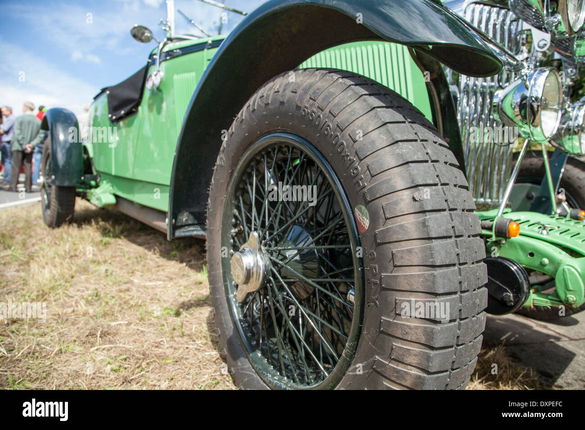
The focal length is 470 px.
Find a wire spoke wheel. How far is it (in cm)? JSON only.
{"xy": [295, 263], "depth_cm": 97.3}
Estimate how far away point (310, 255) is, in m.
0.960
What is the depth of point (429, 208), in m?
0.715
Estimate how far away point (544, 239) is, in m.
1.044
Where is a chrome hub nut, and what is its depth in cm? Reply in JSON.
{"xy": [249, 267], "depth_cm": 98.8}
